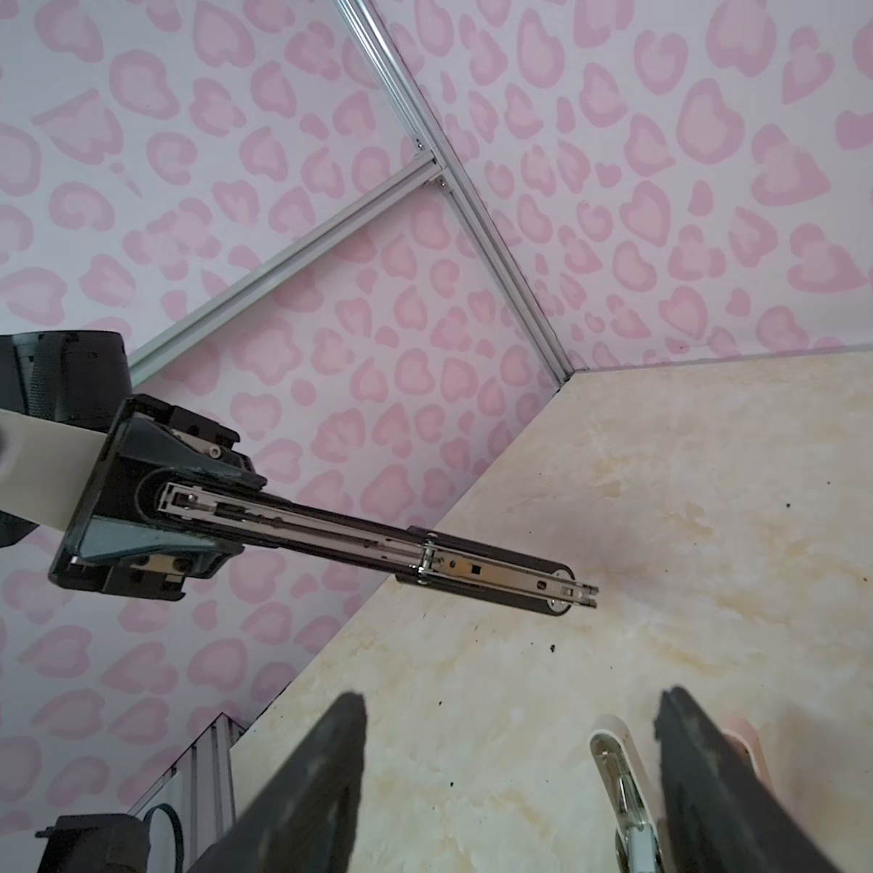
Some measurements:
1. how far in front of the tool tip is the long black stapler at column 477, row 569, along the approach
Around 16.4 cm
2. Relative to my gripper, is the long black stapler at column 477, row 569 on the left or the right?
Left
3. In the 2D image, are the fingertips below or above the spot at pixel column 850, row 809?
Above
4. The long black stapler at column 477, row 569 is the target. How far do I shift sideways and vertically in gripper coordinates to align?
1.5 cm to the left; 10.8 cm down
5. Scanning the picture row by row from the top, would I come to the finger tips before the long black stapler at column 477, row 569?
No
